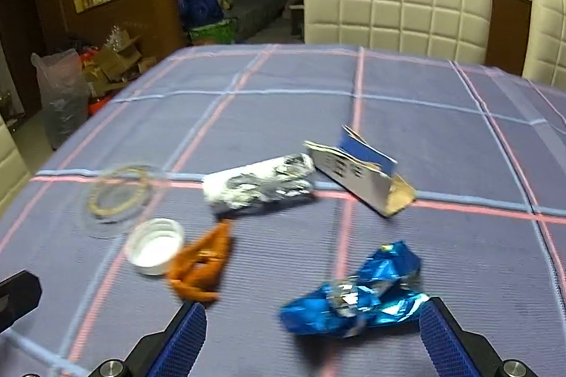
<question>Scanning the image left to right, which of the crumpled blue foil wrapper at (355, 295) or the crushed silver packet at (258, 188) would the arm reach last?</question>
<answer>The crumpled blue foil wrapper</answer>
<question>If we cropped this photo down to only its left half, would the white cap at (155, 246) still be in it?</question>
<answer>Yes</answer>
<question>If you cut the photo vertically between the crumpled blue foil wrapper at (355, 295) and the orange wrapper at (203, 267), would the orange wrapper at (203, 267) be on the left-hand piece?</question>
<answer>Yes</answer>
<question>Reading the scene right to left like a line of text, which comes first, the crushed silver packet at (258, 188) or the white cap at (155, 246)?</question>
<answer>The crushed silver packet</answer>
